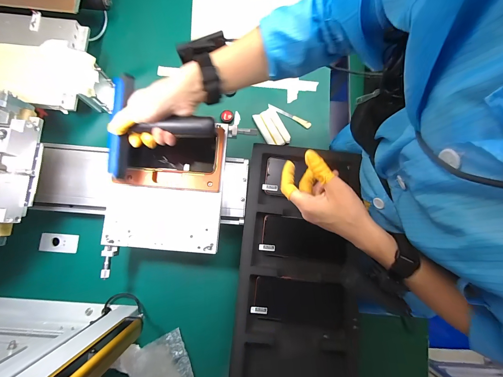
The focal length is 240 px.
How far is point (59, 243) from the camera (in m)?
0.523
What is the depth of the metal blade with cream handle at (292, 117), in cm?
59.3
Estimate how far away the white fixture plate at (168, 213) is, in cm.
43.4
